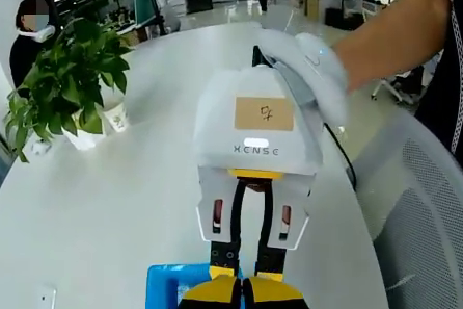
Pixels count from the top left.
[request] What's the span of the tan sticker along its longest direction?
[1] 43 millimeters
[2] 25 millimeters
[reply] 2
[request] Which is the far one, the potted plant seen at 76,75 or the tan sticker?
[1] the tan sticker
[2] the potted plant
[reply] 2
